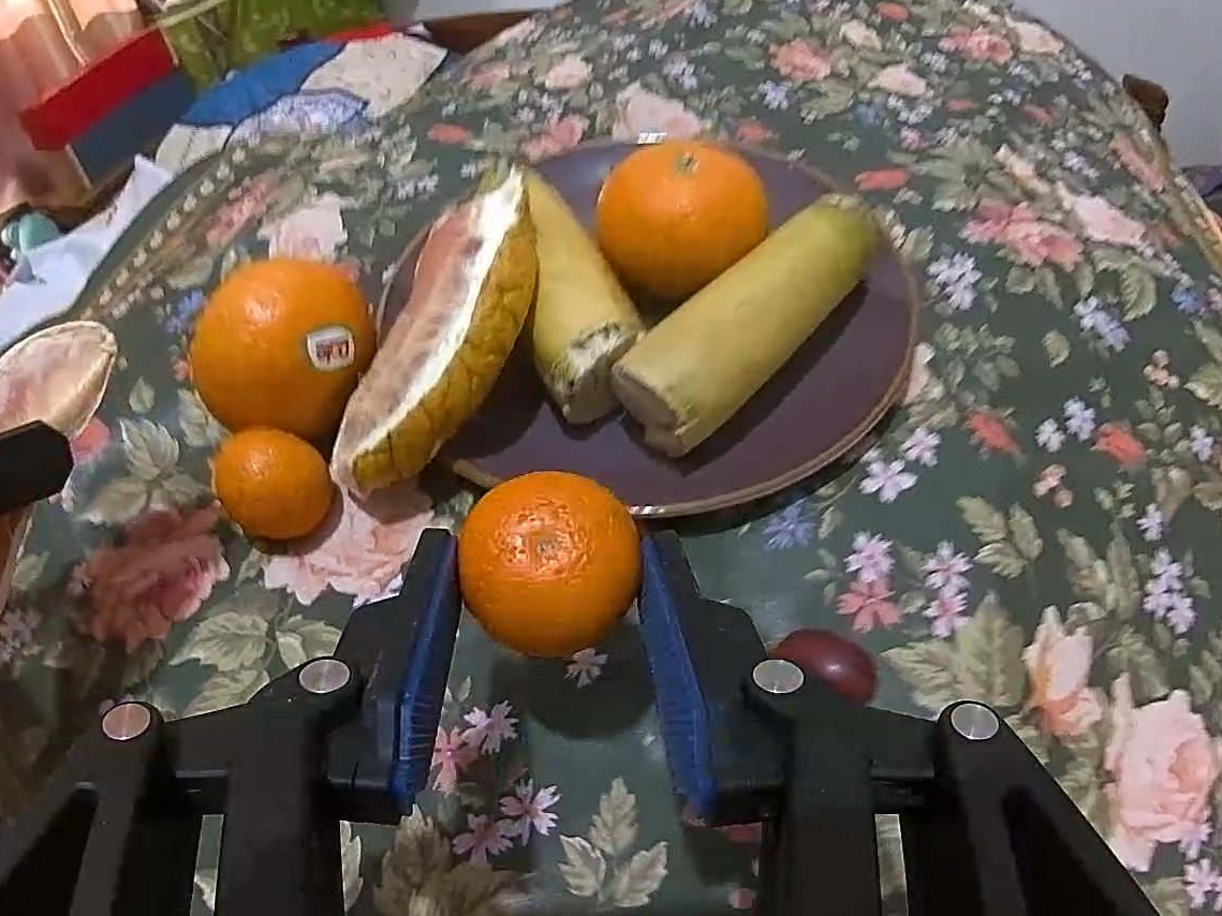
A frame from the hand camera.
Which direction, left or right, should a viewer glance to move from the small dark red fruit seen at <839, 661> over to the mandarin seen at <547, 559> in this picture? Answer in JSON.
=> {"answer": "left"}
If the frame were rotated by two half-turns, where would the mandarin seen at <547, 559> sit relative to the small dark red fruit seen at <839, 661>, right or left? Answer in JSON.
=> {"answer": "left"}
